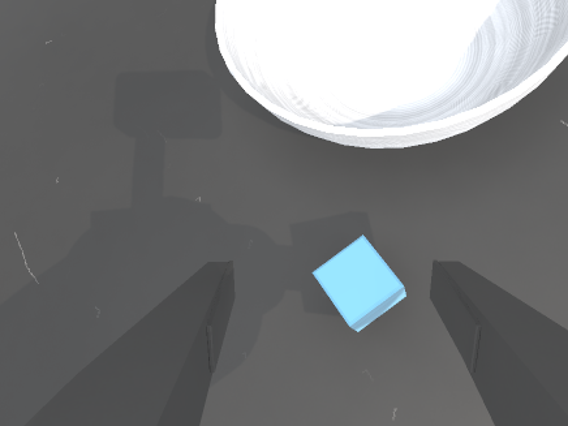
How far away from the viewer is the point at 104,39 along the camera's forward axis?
1.016ft

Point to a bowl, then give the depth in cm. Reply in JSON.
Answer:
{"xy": [409, 4], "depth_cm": 23.9}

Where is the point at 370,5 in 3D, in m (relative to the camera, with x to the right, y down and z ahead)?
(0.050, -0.119, 0.246)

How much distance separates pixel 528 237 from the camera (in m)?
0.186

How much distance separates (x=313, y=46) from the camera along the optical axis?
0.800 ft

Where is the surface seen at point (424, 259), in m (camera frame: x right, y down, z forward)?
(0.063, 0.021, 0.195)

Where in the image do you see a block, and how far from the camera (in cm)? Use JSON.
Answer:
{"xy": [360, 284], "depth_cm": 17.4}

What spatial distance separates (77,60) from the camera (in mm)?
310

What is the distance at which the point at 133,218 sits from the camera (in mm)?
250

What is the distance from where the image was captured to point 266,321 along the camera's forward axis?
20.7cm

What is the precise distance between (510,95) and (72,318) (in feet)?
0.765

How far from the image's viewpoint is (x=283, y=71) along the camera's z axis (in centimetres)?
22.9

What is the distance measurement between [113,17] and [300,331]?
262mm

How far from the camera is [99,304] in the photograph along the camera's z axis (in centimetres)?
23.7
